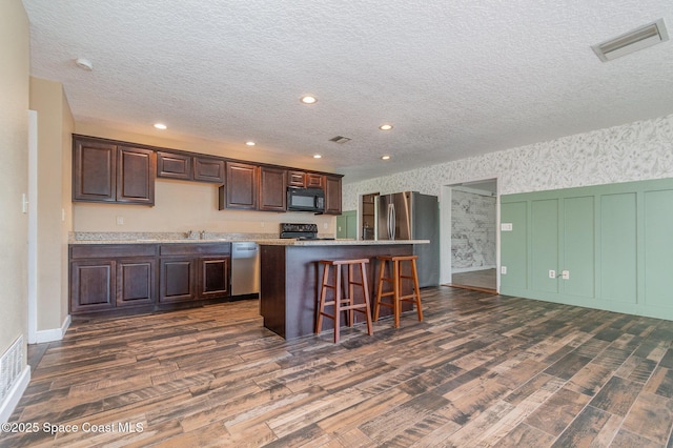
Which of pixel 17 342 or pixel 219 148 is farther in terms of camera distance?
pixel 219 148

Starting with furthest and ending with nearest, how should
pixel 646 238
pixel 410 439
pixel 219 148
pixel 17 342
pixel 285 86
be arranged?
pixel 219 148 > pixel 646 238 > pixel 285 86 > pixel 17 342 > pixel 410 439

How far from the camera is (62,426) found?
5.14ft

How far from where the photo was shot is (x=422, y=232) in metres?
5.74

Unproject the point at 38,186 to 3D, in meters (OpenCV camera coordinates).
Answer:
(-2.71, -0.34, 2.83)

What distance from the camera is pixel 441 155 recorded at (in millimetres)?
5387

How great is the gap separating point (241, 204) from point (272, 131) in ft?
4.31

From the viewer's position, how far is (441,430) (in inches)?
60.8

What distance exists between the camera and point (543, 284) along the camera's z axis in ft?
15.1

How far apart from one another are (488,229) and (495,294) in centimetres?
462

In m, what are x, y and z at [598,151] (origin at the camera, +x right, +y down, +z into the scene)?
(3.44, -0.94, 4.09)

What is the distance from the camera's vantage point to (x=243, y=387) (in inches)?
77.1

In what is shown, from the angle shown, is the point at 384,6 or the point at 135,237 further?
the point at 135,237

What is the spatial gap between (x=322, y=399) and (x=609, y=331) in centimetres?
309

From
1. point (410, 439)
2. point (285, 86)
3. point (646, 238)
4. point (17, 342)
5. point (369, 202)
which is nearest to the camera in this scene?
point (410, 439)

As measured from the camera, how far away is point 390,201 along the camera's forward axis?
607cm

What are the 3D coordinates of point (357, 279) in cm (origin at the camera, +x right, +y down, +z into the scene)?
(23, 61, 346)

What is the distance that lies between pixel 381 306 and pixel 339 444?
7.55ft

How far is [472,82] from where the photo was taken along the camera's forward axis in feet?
9.23

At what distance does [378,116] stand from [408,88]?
72cm

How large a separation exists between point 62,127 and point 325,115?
2573 mm

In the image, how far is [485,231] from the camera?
8.95m

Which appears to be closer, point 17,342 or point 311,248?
point 17,342
